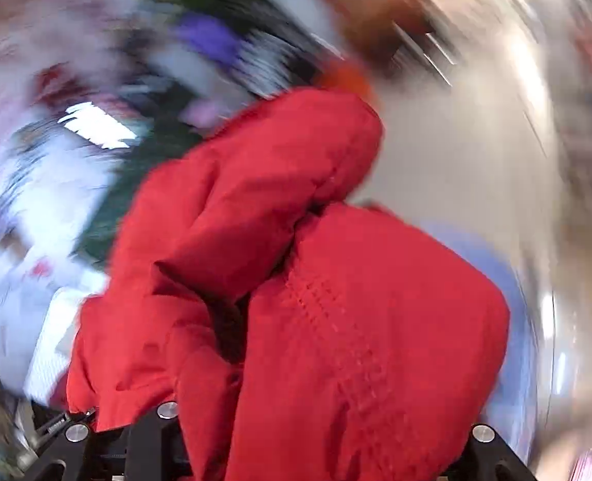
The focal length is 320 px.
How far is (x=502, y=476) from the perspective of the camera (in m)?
0.049

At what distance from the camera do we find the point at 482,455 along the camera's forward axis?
56mm

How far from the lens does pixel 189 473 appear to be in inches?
2.43

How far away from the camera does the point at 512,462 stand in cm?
5.0
